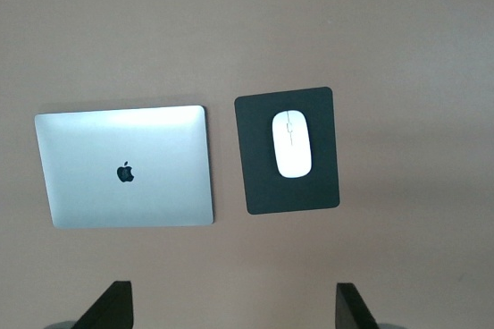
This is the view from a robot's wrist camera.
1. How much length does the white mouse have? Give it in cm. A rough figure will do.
approx. 11 cm
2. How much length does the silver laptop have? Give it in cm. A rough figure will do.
approx. 31 cm
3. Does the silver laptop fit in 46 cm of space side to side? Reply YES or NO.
YES
